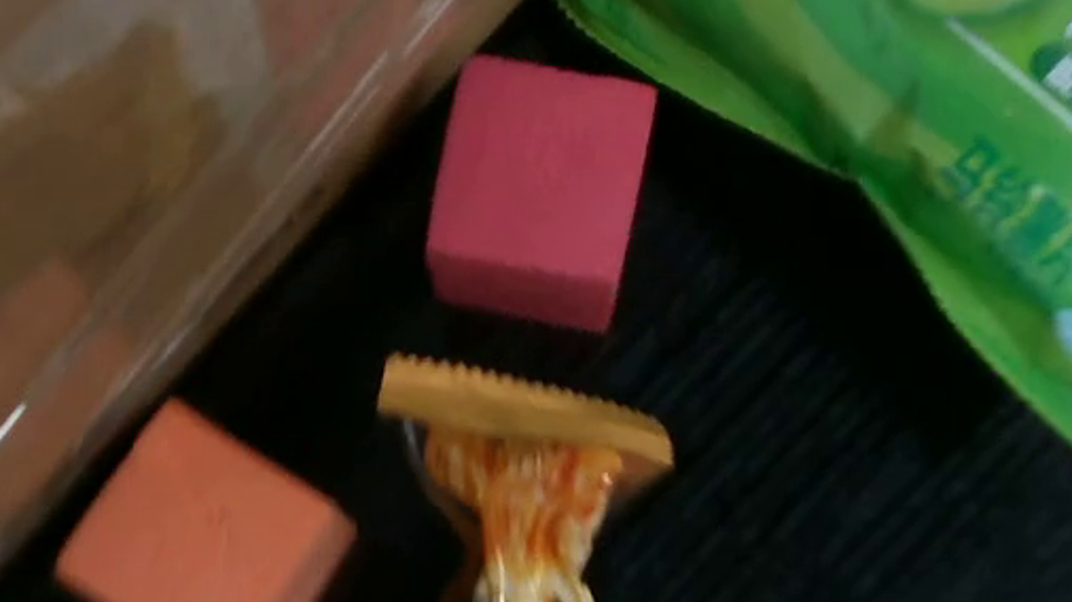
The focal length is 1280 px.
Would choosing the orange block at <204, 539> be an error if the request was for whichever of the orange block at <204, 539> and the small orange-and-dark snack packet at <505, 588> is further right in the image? yes
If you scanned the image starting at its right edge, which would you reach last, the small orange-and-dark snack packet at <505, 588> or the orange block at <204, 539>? the orange block
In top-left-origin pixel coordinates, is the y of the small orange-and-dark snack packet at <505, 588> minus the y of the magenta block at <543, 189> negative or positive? positive
